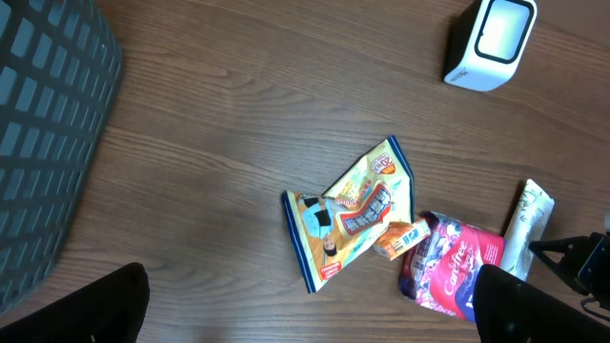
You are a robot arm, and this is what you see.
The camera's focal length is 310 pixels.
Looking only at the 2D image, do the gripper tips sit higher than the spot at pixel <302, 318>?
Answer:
yes
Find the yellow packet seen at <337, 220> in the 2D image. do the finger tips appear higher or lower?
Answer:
lower
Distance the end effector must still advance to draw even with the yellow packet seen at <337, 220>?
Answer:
roughly 27.7 cm
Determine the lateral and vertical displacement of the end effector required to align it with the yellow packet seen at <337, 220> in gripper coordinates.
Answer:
right: 4.2 cm / down: 17.0 cm
